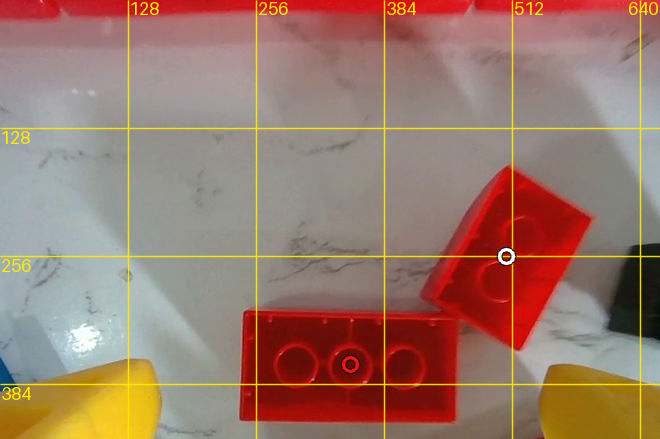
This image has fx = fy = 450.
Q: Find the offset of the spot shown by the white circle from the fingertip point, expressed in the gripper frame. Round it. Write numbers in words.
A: right by five centimetres, up by zero centimetres, forward by five centimetres
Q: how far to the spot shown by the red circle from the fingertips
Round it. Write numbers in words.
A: four centimetres
